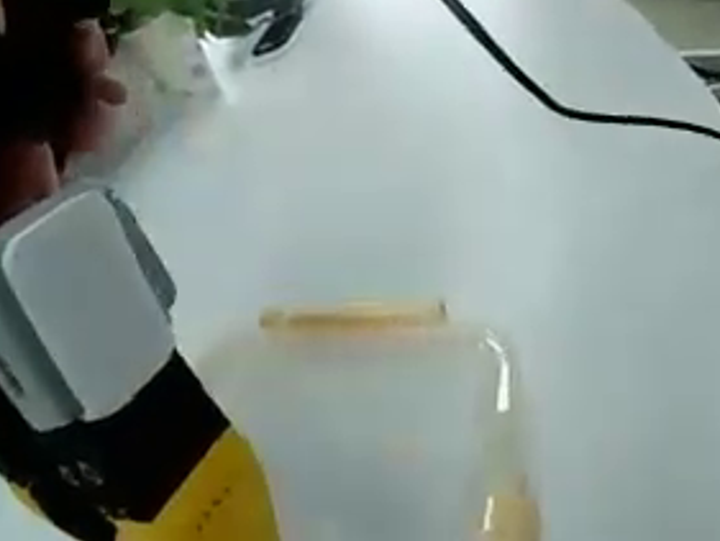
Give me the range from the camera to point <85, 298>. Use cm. 7.1
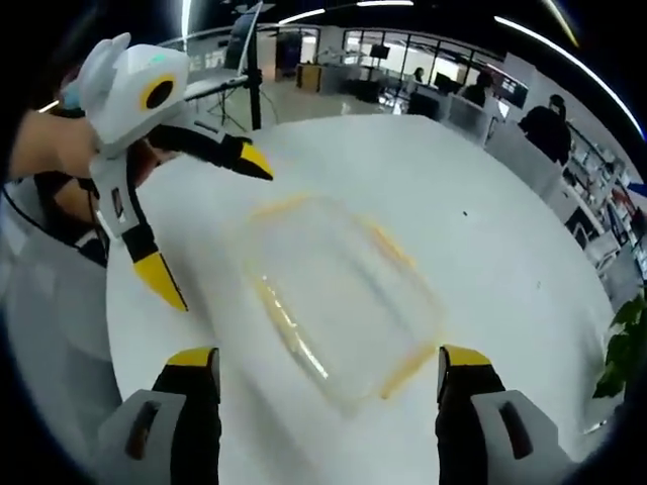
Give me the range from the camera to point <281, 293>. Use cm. 21.8
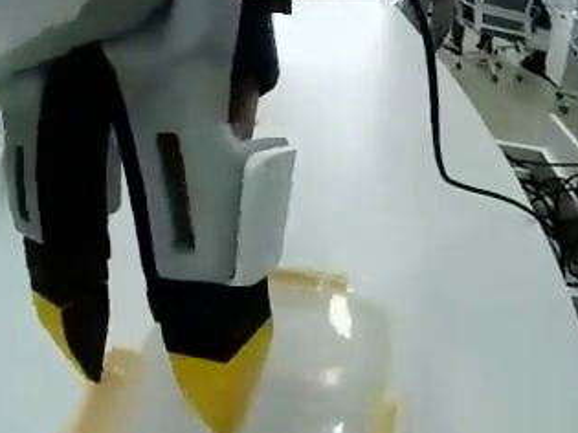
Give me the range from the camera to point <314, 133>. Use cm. 45.3
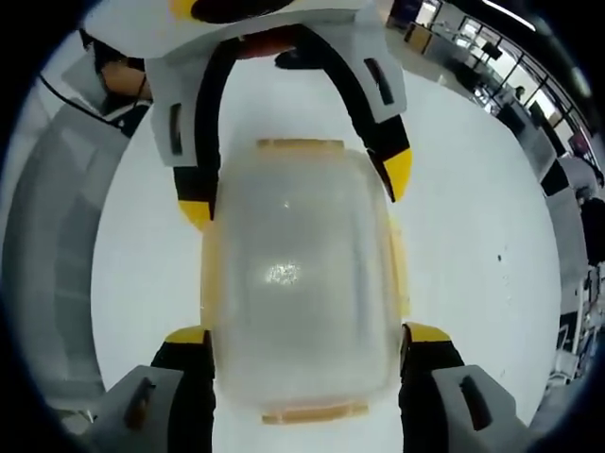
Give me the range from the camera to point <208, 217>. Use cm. 12.1
